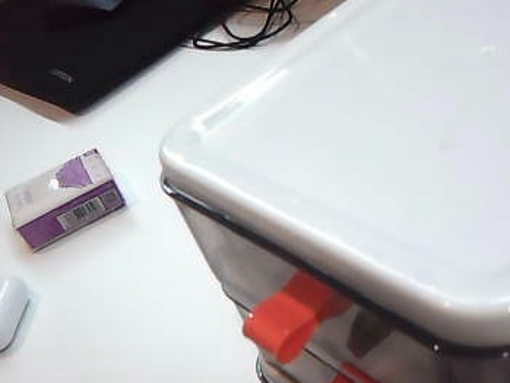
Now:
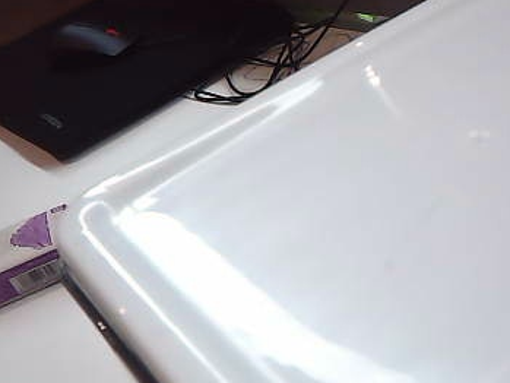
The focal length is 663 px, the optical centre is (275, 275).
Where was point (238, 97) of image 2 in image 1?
[237, 42]
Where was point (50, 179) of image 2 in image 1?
[66, 130]
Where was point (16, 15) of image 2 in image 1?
out of view
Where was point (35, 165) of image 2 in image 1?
[49, 119]
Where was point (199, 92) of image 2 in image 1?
[198, 41]
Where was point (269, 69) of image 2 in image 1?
[262, 14]
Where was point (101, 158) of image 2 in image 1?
[114, 108]
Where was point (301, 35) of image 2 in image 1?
out of view
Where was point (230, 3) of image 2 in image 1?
out of view
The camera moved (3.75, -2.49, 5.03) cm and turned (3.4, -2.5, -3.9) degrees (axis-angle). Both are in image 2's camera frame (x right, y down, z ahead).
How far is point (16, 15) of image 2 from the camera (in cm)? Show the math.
Match in image 1: out of view, so can't triangulate
Depth by eye ≈ 89.1 cm
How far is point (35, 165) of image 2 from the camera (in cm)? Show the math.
Match in image 1: (49, 119)
Lens distortion: small
With the camera's turn undone = (49, 119) rotated by (-3.4, 2.5, 3.9) degrees = (93, 148)
Shift in x = 93 - 35 = 58 px
Pixels from centre = 93 - 275 = -182 px
Depth = (focal length * move right - pixels from centre * move ahead) / shift = (663 * 3.75 - (-182) * 5.03) / 58 = (2486.25 - (-915.46)) / 58 = 3401.71 / 58 = 58.7 cm
